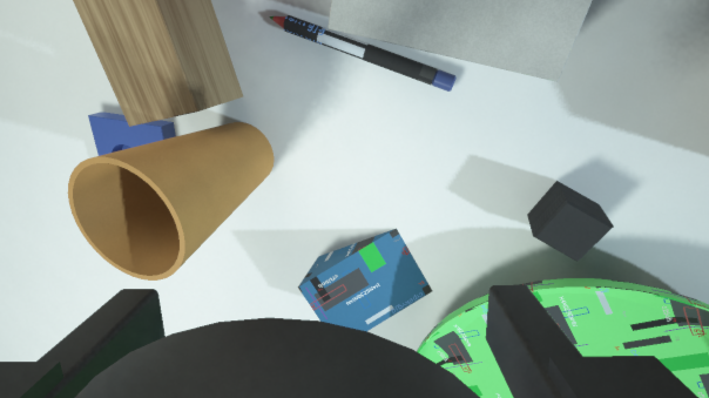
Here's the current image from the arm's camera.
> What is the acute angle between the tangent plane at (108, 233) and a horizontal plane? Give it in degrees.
84 deg
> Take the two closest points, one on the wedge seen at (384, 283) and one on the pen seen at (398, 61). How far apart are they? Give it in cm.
10.2cm
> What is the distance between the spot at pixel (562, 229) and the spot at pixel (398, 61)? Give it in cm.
12.8cm
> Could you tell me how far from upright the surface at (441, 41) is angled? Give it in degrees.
90 deg
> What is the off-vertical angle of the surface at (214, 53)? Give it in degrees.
0 deg
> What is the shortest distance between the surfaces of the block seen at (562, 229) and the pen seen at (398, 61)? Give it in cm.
8.1cm
